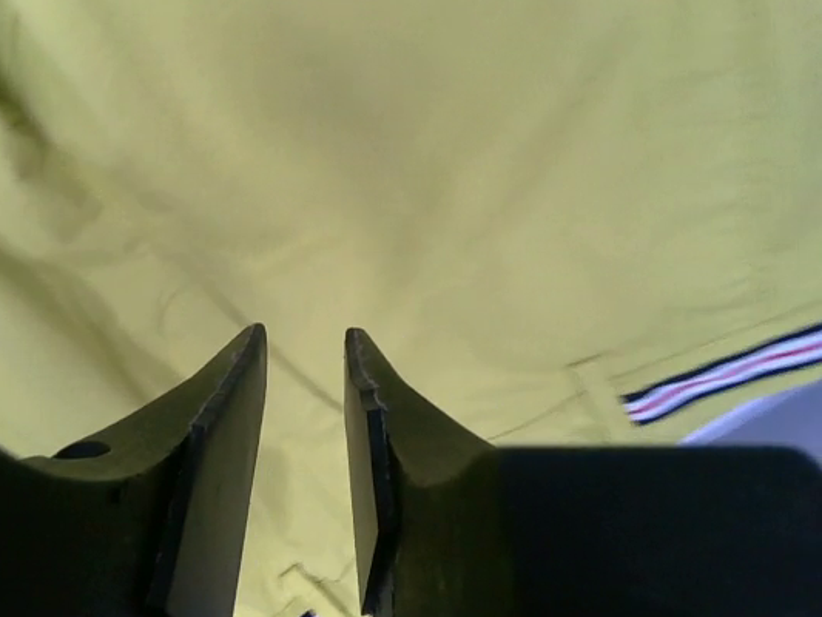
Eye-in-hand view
Does the striped waistband tag @ [793, 352] come after or before the image centre in a right-to-left scan?
Answer:
before
From the wrist camera's view, if the gripper slides right, is it moving toward or away from the striped waistband tag @ [793, 352]?
Answer:
toward
